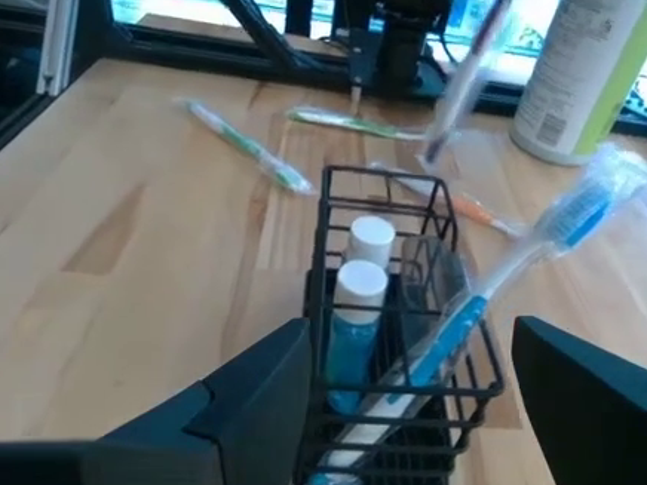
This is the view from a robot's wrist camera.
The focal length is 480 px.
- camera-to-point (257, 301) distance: 33.8 cm
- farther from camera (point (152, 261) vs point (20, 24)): point (20, 24)
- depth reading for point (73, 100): 52.4 cm
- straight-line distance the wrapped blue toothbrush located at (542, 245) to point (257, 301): 21.2 cm
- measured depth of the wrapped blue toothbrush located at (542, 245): 17.3 cm
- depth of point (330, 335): 22.9 cm
